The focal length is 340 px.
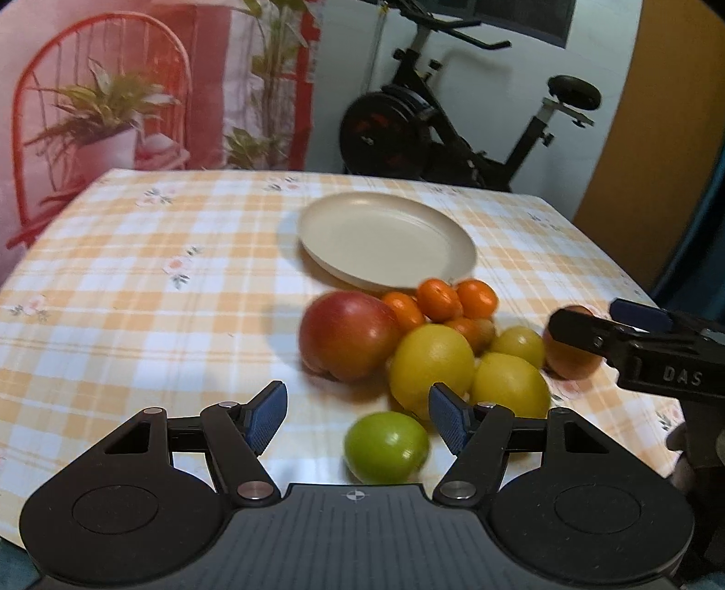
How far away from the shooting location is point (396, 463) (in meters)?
0.16

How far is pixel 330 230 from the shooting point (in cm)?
38.1

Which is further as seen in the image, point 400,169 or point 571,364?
point 400,169

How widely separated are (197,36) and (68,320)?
0.65m

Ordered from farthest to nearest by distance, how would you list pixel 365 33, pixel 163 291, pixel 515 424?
pixel 365 33
pixel 163 291
pixel 515 424

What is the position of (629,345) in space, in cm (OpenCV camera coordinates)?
(12.2, 2.2, 12.1)

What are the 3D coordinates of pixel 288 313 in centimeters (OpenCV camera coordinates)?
(-6.2, 1.6, 28.3)

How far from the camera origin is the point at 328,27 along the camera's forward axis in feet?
3.94

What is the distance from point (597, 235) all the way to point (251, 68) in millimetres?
1024

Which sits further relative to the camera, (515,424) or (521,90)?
(521,90)

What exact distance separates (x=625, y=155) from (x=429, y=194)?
0.61 m

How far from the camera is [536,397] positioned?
0.636 ft

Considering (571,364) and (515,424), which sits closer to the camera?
(515,424)

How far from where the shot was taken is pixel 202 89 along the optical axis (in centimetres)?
61.8

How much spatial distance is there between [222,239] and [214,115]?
54.7 cm

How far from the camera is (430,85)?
1.42 m

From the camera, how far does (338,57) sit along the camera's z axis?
1.34 meters

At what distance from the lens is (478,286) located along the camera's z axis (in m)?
0.30

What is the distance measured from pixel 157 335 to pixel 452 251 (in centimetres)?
31.8

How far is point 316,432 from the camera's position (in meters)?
0.21

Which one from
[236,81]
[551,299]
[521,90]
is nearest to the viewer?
[551,299]

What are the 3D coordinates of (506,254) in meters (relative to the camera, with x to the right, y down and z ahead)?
(0.191, -0.055, 0.428)

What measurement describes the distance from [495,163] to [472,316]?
1.08m
